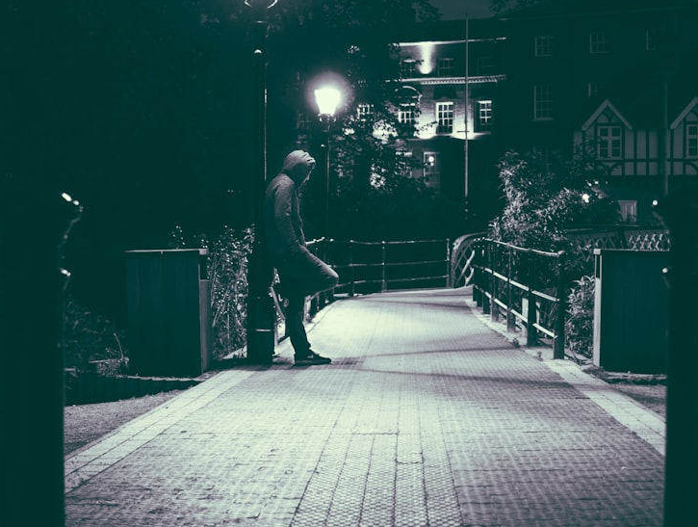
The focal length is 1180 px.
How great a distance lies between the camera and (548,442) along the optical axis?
23.0 ft

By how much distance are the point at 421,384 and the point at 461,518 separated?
463 centimetres

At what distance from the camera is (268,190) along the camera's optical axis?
1186 centimetres

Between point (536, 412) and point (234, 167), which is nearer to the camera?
point (536, 412)

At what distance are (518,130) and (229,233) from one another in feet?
172

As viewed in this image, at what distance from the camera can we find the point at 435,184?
71827mm

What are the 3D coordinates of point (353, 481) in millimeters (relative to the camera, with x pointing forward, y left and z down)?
(5998, -25, 1110)

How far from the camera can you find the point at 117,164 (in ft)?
70.1

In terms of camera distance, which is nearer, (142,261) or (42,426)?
(42,426)

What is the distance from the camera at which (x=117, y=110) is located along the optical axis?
20.7 metres

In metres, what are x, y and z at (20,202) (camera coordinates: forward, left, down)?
(3.65, 1.01, -0.19)

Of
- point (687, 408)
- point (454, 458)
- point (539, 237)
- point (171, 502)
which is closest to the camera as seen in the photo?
point (687, 408)

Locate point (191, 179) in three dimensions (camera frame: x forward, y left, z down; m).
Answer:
(22.56, 3.00, -1.59)

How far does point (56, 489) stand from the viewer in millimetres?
3671

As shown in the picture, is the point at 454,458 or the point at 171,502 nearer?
the point at 171,502

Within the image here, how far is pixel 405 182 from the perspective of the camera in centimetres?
3988

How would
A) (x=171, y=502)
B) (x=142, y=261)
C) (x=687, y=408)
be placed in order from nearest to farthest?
(x=687, y=408), (x=171, y=502), (x=142, y=261)

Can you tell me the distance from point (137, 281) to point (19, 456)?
24.3 feet

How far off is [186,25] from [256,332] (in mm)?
16410

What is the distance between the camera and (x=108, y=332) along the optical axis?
49.3 ft

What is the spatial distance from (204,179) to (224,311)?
10009mm

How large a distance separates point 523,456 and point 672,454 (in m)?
3.05

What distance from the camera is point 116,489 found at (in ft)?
19.2
